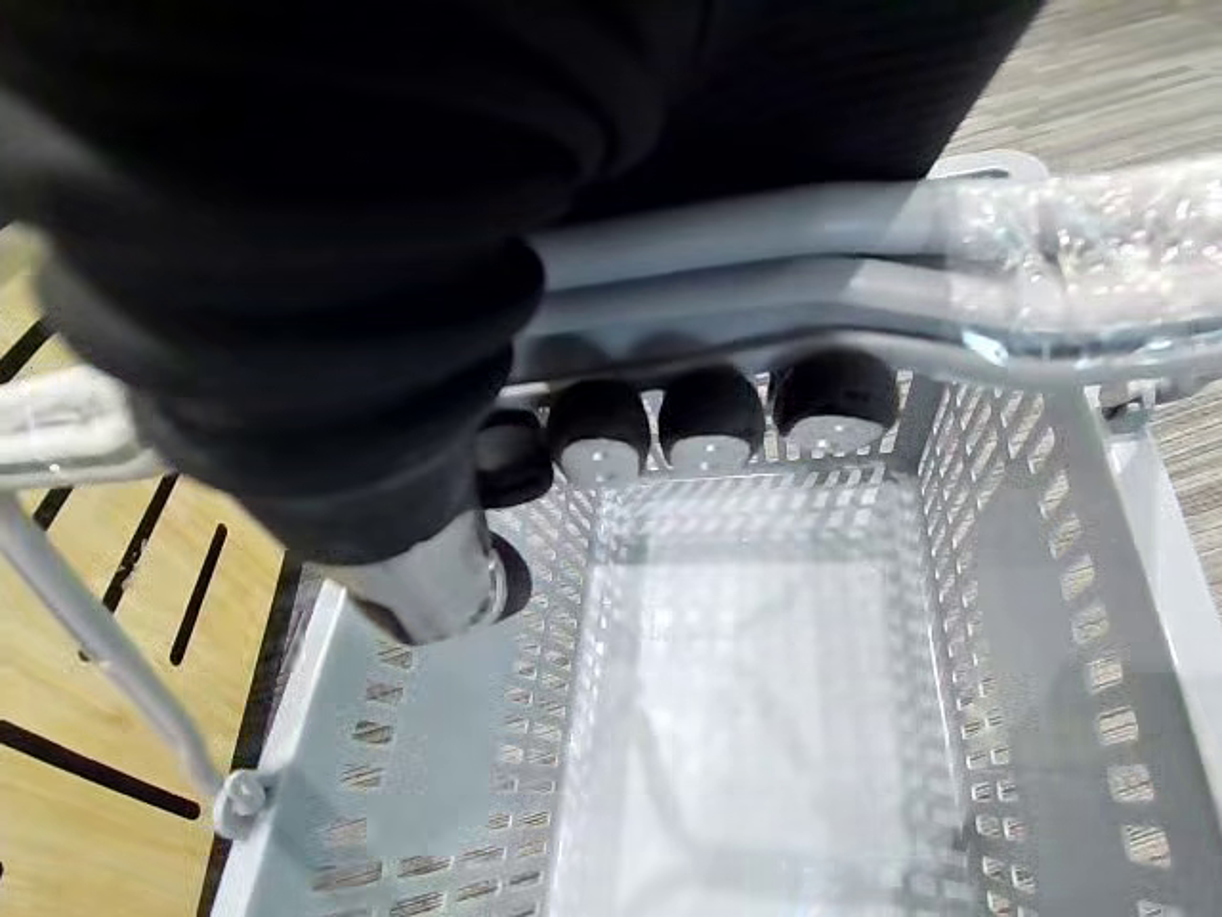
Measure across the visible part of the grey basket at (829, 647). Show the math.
Real size ≈ 23.9 cm
Edge pixels: (306, 647), (1167, 647)
Size in pixels = 1167 - 306 = 861 px
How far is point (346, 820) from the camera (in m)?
0.198
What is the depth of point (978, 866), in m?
0.263
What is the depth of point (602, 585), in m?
0.393
